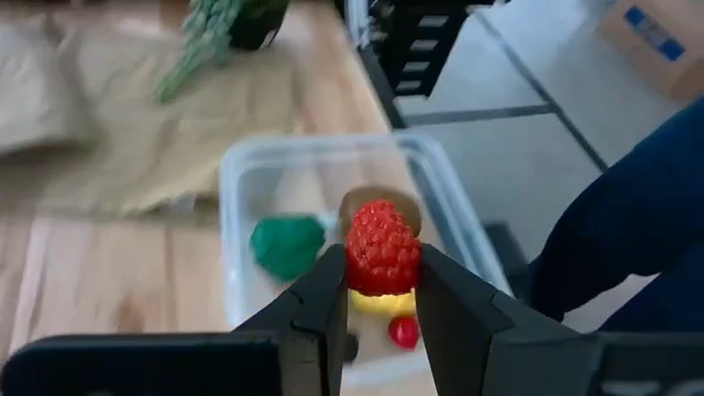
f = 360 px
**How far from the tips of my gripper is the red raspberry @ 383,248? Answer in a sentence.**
Measured from the fingertips, the red raspberry @ 383,248 is 14mm away.

